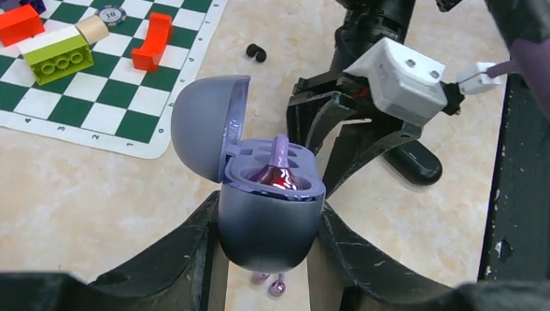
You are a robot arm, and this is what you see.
- Which of the two, pixel [412, 72] or pixel [298, 47], is further from the camera?
= pixel [298, 47]
- Depth to pixel [188, 233], please. Measure in centimeters.
= 10.1
- Can you tell how far pixel [354, 6] is from the camera? Measure in centimeters.
= 32.4
